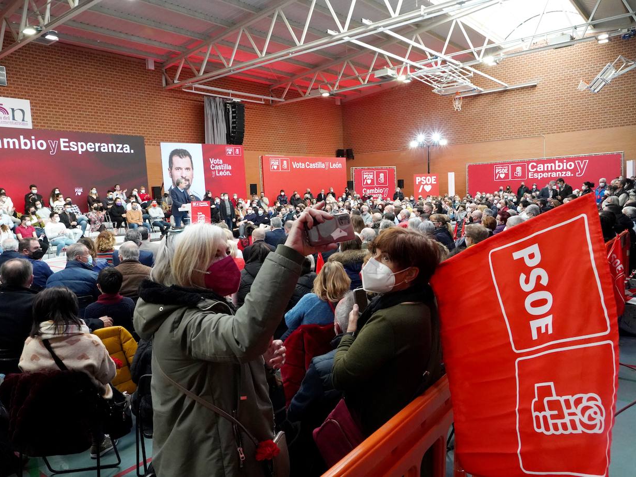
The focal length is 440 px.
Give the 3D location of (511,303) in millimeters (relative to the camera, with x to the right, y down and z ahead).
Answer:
(511, 171, 1172)

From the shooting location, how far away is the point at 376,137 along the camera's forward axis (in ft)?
70.2

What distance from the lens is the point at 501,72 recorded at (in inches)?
698

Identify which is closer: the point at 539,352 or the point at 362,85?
the point at 539,352

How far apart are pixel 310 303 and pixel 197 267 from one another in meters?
1.34

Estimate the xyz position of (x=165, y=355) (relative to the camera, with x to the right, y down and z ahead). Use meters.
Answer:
(-0.39, 0.30, 1.12)

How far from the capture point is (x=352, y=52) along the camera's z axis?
1604cm

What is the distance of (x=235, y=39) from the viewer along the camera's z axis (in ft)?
44.6

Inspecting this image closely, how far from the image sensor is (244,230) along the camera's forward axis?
382 inches

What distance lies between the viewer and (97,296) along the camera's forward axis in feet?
11.8

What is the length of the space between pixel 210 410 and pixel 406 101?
68.0 feet

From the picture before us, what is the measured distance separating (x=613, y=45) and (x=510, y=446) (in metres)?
18.6

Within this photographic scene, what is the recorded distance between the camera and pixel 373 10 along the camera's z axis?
1249 centimetres

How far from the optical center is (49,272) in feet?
13.6

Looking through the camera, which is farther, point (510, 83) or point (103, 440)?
point (510, 83)

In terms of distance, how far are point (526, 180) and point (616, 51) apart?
5.13 meters

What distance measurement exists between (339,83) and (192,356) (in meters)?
20.1

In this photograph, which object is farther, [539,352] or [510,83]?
[510,83]

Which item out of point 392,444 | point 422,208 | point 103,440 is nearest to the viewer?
point 392,444

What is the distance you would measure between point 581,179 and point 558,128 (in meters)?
2.16

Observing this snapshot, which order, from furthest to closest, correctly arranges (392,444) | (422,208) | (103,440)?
(422,208) > (103,440) > (392,444)

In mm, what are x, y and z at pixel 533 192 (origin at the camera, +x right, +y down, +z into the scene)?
(7531, -1611, 15546)

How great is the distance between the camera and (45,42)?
10512 mm
